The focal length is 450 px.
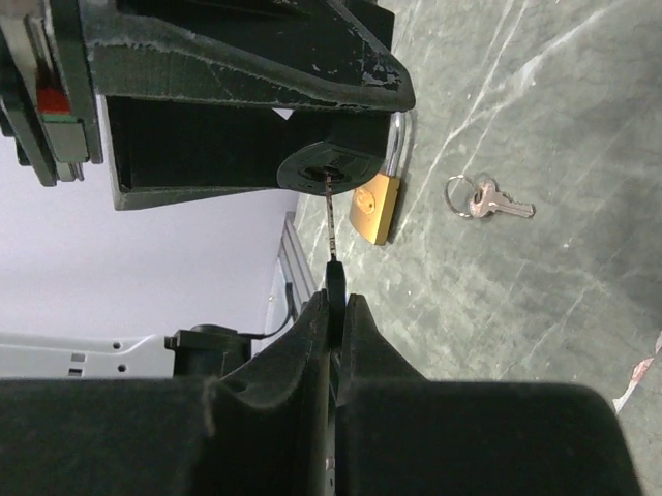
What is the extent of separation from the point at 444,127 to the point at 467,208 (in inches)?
2.34

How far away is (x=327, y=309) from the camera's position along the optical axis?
125 mm

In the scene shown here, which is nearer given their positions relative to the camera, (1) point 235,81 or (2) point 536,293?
(1) point 235,81

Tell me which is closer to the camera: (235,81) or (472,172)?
(235,81)

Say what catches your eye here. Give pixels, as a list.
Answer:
- black-headed key (331, 222)

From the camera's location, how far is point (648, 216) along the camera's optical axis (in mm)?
139

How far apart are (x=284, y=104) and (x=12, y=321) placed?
27.33 inches

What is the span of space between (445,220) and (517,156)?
0.07 metres

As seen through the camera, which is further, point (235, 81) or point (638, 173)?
point (638, 173)

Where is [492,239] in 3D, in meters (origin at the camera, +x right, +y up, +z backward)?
(0.079, 0.004, -0.214)

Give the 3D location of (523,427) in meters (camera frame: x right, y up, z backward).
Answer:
(0.013, -0.012, -0.030)

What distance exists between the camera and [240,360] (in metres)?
0.40

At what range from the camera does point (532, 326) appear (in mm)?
185

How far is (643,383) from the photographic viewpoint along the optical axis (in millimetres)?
136

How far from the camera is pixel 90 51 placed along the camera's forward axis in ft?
0.26

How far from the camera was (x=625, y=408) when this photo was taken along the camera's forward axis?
14.1cm

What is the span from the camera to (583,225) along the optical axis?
0.535 ft

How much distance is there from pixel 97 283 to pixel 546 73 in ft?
2.09
